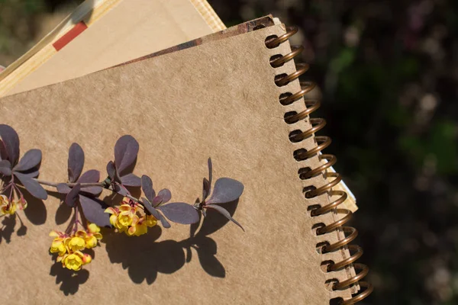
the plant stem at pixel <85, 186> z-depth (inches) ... 11.2
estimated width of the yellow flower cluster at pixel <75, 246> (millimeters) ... 18
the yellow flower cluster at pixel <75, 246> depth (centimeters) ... 27.6
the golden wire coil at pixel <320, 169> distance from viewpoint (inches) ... 11.2
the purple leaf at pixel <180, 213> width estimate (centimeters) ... 0.8
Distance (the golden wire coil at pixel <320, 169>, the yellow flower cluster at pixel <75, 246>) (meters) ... 0.098
